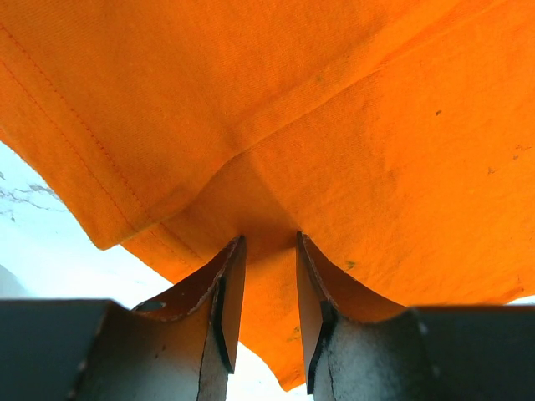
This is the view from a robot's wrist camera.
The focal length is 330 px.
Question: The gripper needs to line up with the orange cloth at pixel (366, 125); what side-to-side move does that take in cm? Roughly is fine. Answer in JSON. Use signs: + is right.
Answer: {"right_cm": 4}

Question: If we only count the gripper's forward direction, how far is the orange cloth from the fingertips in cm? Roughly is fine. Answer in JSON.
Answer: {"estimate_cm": 2}

